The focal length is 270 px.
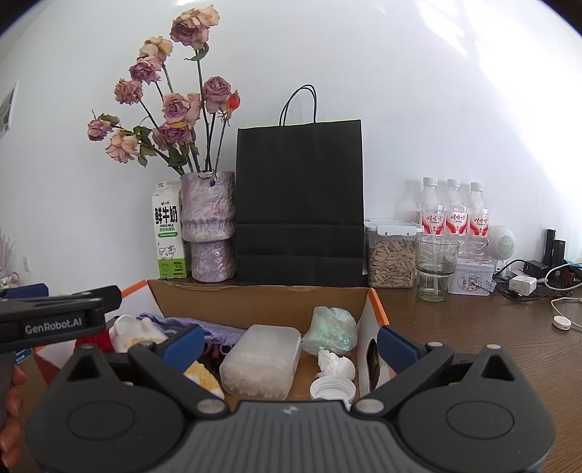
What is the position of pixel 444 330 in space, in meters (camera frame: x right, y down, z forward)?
(0.224, 0.100, 0.342)

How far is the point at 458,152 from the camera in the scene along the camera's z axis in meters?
0.51

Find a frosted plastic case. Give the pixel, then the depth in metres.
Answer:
[261,358], 0.238 metres

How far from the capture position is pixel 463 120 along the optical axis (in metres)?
0.49

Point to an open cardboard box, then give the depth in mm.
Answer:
[261, 302], 355 mm

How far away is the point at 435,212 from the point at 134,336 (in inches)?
22.51

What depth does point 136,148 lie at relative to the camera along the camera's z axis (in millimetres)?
469

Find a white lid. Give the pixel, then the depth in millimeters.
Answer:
(333, 389), 230 millimeters

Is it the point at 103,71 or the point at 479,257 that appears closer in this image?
the point at 479,257

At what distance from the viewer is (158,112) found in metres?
0.62

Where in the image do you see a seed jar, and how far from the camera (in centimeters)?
(390, 260), 50.5 centimeters

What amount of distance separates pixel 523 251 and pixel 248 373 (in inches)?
29.08

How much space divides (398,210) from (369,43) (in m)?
0.43

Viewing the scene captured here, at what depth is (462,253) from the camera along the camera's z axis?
518mm

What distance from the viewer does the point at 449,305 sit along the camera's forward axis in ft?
1.39

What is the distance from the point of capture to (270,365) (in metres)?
0.23

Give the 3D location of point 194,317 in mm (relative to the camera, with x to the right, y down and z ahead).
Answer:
(-146, 82, 381)

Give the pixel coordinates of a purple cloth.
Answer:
[197,323]

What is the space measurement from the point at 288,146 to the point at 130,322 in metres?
0.42

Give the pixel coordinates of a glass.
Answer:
(434, 268)

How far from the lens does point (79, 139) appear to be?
2.279 feet

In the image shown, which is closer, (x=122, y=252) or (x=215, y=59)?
(x=215, y=59)

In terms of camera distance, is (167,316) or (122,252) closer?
(167,316)
